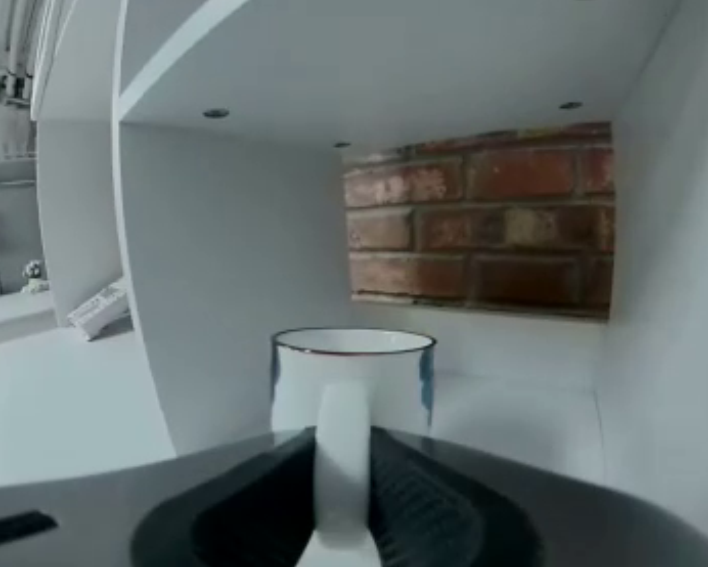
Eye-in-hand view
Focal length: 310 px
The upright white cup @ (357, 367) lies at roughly 11 centimeters from the camera.
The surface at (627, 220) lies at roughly 17 centimeters from the camera.
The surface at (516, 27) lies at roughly 9 centimeters from the camera.
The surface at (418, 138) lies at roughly 26 centimeters from the camera.
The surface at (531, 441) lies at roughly 20 centimeters from the camera.
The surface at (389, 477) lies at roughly 9 centimeters from the camera.
